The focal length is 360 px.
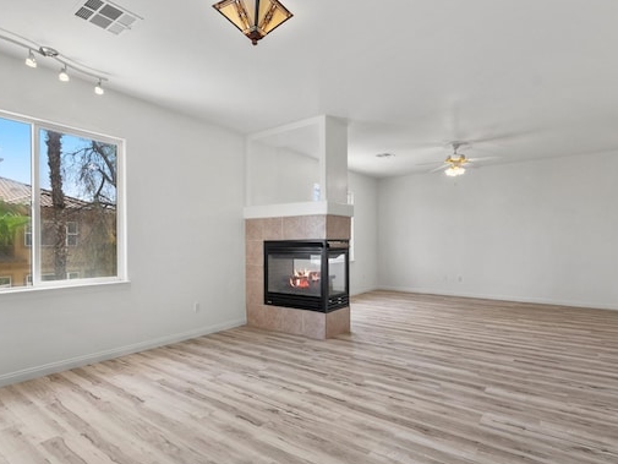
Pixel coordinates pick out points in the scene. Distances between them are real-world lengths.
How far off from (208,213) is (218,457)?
3.45 meters

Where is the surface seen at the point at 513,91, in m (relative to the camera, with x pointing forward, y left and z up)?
(4.08, -2.24, 1.55)

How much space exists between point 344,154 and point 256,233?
1.74m

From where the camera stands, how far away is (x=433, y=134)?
567cm

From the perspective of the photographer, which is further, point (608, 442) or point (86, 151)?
point (86, 151)

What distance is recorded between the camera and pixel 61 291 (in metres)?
3.48

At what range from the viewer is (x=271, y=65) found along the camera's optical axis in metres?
3.44

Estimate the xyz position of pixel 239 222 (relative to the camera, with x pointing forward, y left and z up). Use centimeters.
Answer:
(555, 109, 15)

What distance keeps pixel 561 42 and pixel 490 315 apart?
446 centimetres

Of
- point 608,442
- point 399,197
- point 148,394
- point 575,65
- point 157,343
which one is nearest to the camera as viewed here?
point 608,442

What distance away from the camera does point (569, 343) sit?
14.9ft

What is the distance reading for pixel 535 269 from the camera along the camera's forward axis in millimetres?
7517

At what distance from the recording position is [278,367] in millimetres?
3608

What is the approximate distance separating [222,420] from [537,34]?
382 centimetres

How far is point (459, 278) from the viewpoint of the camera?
8.34 metres

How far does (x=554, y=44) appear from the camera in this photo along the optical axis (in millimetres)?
3117

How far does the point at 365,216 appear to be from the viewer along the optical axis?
899 centimetres

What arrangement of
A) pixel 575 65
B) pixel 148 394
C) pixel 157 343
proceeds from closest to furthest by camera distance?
pixel 148 394 → pixel 575 65 → pixel 157 343

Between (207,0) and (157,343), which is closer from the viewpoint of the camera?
(207,0)

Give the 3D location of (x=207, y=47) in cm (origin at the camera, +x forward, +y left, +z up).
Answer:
(309, 87, 158)

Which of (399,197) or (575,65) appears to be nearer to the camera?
(575,65)

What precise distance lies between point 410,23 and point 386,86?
1131mm

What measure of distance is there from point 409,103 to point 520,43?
145 centimetres
